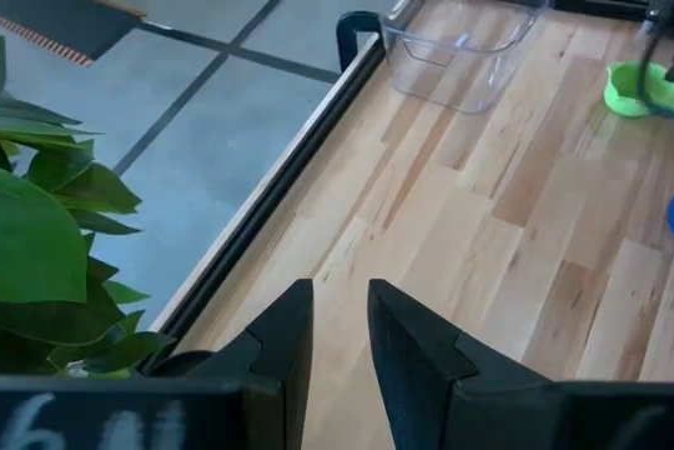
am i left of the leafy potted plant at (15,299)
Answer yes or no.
No.
